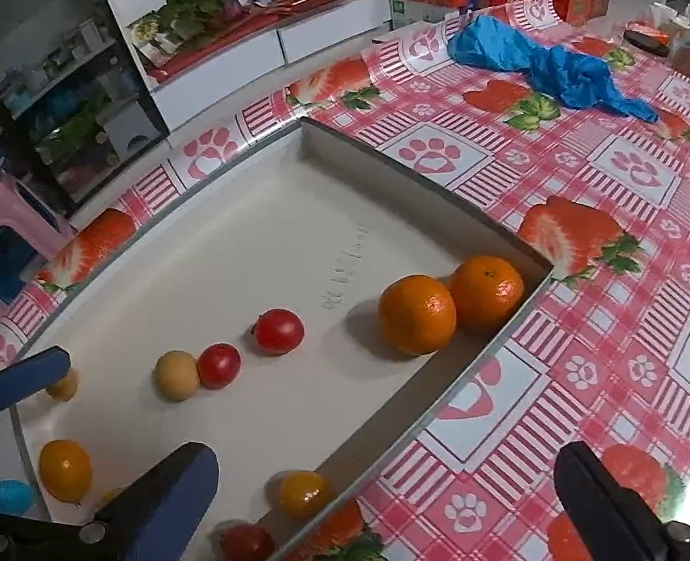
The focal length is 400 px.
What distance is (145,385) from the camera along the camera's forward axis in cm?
21.4

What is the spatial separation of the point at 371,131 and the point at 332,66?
0.073 meters

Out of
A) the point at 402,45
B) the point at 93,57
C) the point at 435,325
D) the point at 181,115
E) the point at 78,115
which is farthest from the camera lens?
the point at 181,115

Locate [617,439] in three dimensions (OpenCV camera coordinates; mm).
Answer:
(136, 76, 155)

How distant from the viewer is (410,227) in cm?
24.6

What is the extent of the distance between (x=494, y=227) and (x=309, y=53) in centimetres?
167.3

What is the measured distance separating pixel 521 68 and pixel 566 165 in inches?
6.47

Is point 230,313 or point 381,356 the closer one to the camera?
point 381,356

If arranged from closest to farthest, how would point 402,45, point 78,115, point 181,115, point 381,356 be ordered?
point 381,356
point 402,45
point 78,115
point 181,115

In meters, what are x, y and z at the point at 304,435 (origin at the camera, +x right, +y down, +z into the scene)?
(-0.021, 0.074, 0.183)

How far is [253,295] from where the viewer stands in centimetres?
23.6

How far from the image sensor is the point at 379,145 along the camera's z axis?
0.307 meters

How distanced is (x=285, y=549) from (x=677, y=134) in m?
0.471

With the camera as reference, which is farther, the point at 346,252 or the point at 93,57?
the point at 93,57

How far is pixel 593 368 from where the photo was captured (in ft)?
0.585

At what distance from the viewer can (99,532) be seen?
6.0cm

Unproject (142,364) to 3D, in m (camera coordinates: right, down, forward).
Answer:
(-0.127, 0.048, 0.222)

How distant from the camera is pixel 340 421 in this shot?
0.606 ft

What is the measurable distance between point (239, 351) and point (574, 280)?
0.199m

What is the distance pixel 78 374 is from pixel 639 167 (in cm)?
45.8

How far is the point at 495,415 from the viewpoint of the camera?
0.577ft

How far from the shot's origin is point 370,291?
0.733 feet
